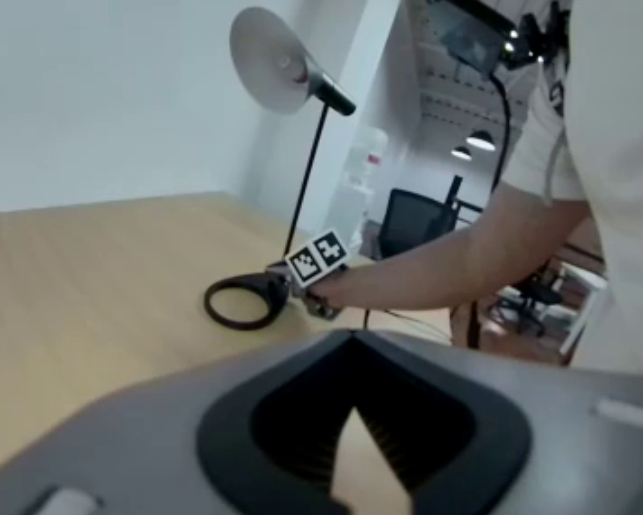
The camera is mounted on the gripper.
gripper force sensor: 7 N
Determine the additional camera distance of point (495,131) over the lamp at (273,60). Answer in cm.
289.1
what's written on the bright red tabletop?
the tabletop is light wood, not red
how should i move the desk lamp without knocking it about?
hold it low on the stem or base
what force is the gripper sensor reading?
7 N
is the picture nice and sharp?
no, it's a bit soft and blurry, though the scene is well lit.
